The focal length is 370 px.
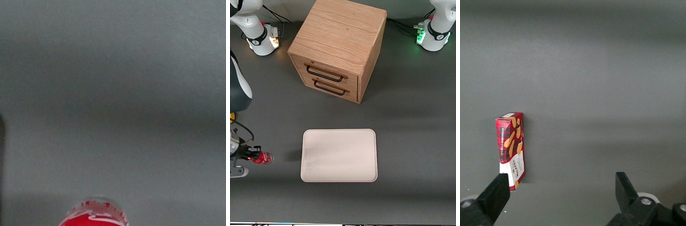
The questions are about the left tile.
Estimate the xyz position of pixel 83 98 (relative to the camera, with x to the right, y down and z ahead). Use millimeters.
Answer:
(-36, -16, 455)

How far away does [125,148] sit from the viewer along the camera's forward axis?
456 mm

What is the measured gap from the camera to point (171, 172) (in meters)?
0.459

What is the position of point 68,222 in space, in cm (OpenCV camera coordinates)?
(-2.4, 6.0, 19.7)

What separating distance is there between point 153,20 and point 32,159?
8.79 inches

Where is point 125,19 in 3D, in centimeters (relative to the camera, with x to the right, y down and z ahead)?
(1.5, -11.1, 46.2)

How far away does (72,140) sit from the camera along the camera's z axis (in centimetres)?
45.2

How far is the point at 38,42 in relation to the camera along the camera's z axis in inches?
17.87

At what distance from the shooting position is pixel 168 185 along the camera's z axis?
45.8cm

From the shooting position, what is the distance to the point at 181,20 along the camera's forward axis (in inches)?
18.40

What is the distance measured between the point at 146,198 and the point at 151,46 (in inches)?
7.30

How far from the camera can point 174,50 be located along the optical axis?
465 millimetres

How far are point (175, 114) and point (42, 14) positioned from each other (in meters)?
0.200

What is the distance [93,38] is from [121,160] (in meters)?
0.152

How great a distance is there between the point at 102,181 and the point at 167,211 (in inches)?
3.56

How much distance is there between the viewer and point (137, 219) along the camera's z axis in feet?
1.488

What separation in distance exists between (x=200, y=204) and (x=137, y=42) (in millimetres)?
213

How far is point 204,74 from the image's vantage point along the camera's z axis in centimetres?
46.7
